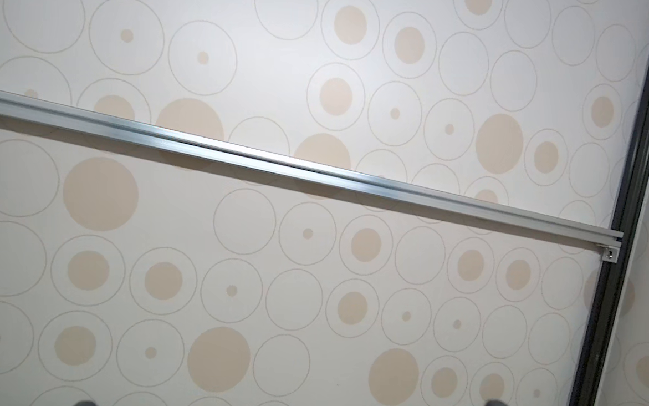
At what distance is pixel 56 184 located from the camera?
20.18 inches

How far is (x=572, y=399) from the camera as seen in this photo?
84.1 cm

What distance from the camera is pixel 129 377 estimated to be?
560mm

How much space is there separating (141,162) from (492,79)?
0.64 metres

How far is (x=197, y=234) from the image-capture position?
0.58 meters

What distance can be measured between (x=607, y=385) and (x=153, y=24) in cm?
106.5

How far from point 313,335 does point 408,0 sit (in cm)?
57.3

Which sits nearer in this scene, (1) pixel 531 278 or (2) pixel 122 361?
(2) pixel 122 361

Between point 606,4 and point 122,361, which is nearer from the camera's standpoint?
point 122,361

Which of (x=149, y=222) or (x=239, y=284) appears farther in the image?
(x=239, y=284)

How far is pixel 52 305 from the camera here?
0.52 meters

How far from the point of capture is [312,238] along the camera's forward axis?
64.9 centimetres

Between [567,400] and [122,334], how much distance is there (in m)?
0.91

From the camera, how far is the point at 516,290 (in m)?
0.79

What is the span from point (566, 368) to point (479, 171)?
45.7 cm

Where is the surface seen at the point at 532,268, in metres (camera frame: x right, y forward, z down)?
(0.416, 0.798, 0.125)

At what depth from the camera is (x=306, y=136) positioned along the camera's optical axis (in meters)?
0.63

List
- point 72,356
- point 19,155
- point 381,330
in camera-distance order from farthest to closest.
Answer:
1. point 381,330
2. point 72,356
3. point 19,155

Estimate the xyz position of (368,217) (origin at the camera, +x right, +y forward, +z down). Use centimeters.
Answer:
(7.5, 67.9, 2.6)

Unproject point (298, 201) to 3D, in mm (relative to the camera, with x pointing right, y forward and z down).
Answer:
(-48, 635, -2)

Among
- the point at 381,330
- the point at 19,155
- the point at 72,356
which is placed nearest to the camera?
the point at 19,155

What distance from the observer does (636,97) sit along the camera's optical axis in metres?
0.85

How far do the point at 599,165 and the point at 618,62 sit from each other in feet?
0.65
